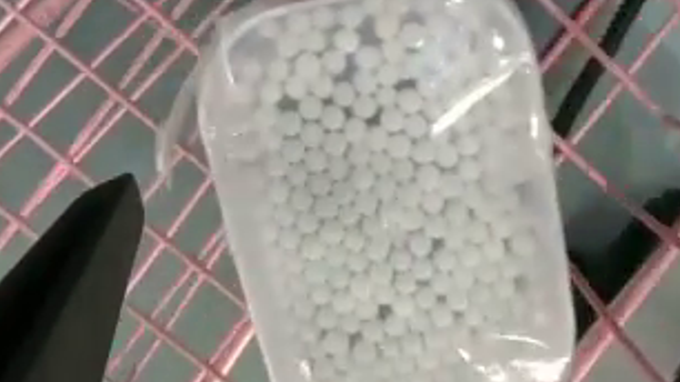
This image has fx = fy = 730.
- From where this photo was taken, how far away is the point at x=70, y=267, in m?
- 0.106 m
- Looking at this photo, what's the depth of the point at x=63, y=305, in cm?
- 9.7 cm
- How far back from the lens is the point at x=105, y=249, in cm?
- 11.5 cm
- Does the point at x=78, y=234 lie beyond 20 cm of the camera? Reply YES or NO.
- NO
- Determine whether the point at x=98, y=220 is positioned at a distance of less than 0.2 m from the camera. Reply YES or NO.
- YES
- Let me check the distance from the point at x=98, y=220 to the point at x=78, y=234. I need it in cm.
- 0.4 cm
